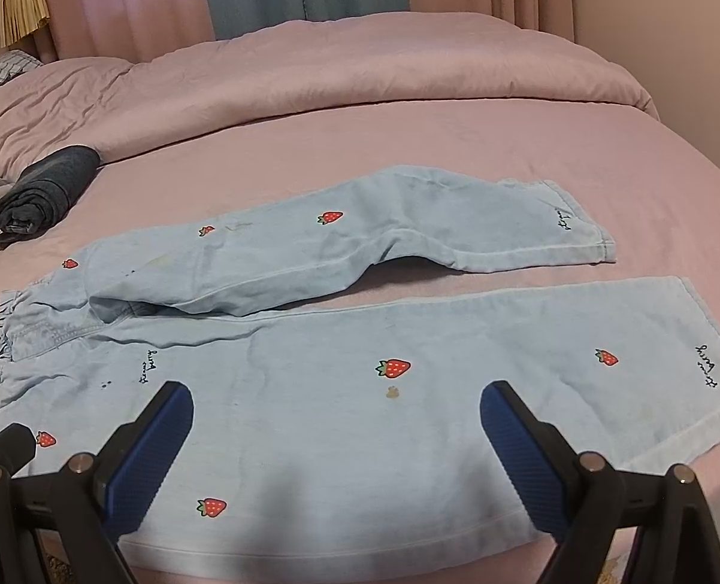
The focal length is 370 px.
**Question:** What depth would a depth sensor at the camera report for the point at (563,186)?
**Answer:** 0.353m

**Question:** How far from the camera would you say the point at (608,312) is?
**Answer:** 0.233m

**Question:** Please report the distance between the lens and the point at (279,346).
**Answer:** 0.250m

**Question:** From where the camera stands, is the point at (551,204) or the point at (269,472) closer?
**Answer:** the point at (269,472)

